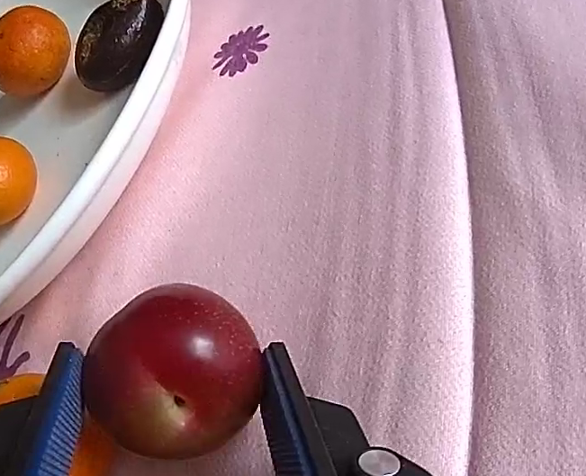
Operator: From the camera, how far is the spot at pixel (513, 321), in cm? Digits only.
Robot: 12
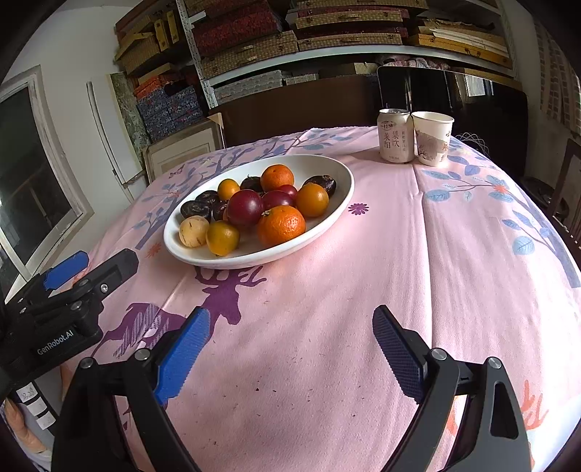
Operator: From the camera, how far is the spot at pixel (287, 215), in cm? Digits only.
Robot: 20
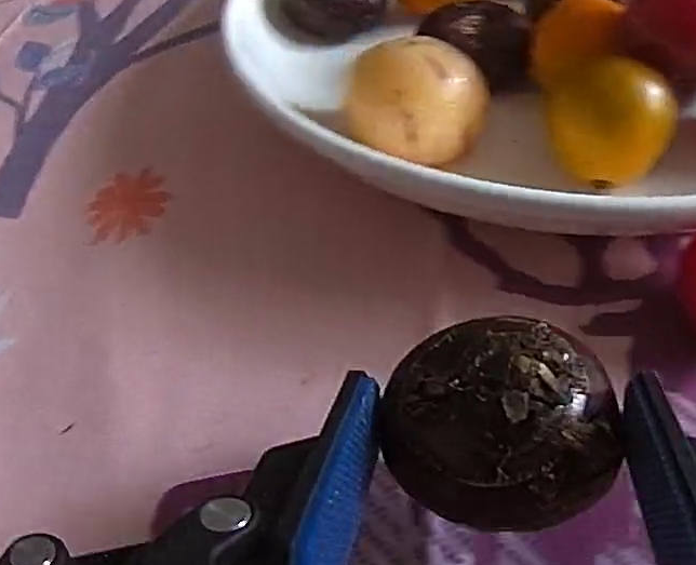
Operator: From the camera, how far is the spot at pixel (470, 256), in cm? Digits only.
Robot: 18
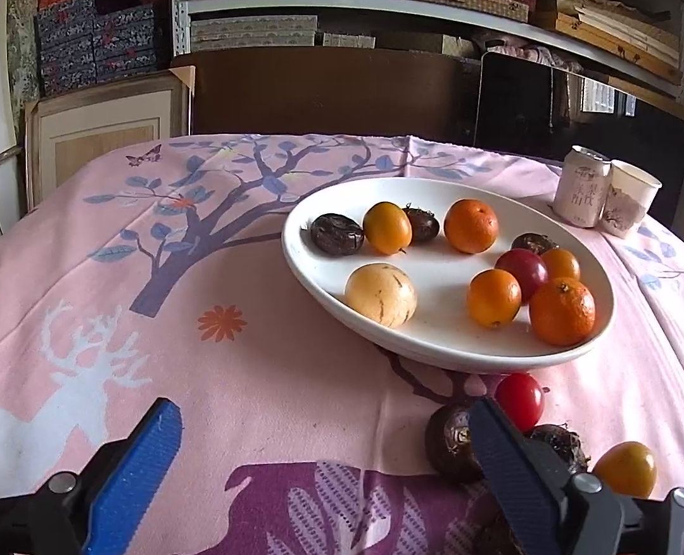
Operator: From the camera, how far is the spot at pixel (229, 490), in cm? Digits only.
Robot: 15
